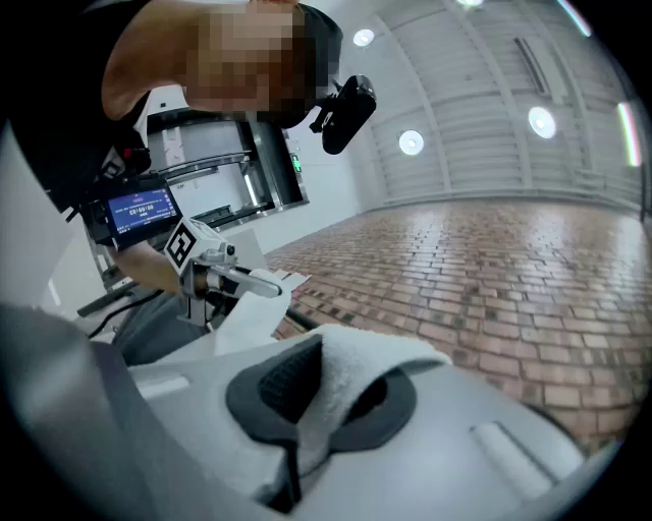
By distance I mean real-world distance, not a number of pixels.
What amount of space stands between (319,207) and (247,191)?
130.2 cm

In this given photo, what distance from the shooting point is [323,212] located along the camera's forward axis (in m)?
2.868

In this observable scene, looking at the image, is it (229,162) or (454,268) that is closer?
(454,268)

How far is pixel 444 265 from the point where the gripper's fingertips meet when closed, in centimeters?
81.1

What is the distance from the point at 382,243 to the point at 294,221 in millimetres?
1708

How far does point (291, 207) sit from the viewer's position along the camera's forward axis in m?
2.453

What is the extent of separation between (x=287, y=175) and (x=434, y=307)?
280.8cm

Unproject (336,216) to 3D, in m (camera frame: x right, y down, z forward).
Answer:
(0.203, -0.877, 3.078)

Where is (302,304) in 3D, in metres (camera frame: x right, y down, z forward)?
(-0.114, 0.212, 0.690)

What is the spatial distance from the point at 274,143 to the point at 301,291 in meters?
2.783

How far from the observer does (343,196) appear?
3.232 meters

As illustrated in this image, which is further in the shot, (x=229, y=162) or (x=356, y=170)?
(x=356, y=170)

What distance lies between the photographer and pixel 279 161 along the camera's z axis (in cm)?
237.2

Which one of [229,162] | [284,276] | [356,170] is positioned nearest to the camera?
[284,276]

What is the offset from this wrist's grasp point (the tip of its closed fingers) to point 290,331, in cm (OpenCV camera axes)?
(-12.7, 21.7, 42.9)

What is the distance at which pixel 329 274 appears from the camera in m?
0.924

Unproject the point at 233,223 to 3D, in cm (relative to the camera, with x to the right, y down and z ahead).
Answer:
(-127.9, -49.1, 190.4)

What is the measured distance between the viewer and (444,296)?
1.564 ft

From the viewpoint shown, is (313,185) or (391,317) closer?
(391,317)

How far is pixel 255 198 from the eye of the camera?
219.0cm

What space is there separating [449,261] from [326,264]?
76.8 cm

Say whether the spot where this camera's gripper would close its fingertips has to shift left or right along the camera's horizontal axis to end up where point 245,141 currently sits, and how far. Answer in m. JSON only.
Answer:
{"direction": "left", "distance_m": 1.343}

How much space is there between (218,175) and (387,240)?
7.775 ft

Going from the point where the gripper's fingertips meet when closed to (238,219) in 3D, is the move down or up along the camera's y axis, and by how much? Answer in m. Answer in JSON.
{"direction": "up", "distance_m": 0.609}

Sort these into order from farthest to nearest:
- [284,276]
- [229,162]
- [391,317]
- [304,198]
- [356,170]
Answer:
[356,170] → [304,198] → [229,162] → [284,276] → [391,317]

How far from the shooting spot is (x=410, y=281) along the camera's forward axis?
0.631 metres

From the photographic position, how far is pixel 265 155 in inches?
86.53
